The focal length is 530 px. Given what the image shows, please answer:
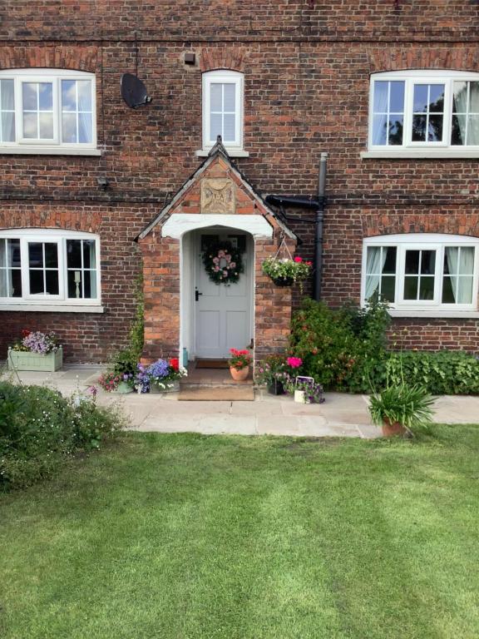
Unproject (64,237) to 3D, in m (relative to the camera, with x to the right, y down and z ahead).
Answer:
(-3.19, -1.49, 9.62)

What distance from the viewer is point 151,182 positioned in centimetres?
945

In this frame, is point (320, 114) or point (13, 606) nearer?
point (13, 606)

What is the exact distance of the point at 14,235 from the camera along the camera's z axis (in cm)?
965

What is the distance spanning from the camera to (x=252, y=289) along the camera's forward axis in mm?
9844

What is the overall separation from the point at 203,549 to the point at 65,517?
119 cm

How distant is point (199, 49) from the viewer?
9.16 meters

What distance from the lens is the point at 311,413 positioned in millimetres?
7129

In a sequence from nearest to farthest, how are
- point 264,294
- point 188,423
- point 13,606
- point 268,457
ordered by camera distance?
point 13,606 < point 268,457 < point 188,423 < point 264,294

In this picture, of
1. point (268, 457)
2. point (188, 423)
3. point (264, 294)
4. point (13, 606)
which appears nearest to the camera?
point (13, 606)

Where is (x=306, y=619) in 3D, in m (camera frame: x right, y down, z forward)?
(0.37, 1.66, 2.92)

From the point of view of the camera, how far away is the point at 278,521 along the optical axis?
13.1 feet

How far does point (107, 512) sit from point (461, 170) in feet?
27.0

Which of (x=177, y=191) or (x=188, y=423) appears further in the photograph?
(x=177, y=191)

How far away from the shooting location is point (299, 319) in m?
8.34

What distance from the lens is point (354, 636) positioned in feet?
9.16

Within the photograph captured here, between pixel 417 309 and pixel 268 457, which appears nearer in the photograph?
pixel 268 457

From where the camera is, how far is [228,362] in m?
8.95

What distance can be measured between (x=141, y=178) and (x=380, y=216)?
4.29 metres

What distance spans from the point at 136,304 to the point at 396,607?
24.3 ft

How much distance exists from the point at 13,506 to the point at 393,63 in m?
8.83

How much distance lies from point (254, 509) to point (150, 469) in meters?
1.25

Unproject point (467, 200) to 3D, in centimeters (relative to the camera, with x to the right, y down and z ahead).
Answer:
(400, -208, 926)
